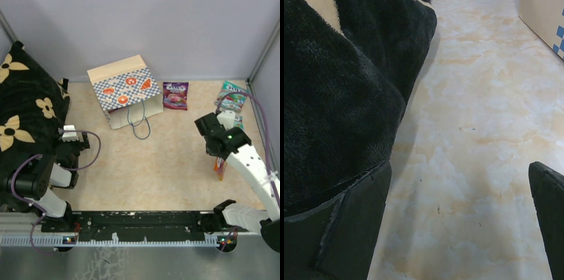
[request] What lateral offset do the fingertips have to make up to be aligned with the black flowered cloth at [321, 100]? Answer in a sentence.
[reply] Centering the tool tip on the black flowered cloth at [321, 100] calls for a sideways translation of 3.1 inches left.
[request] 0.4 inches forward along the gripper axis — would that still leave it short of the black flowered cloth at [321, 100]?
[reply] Yes.
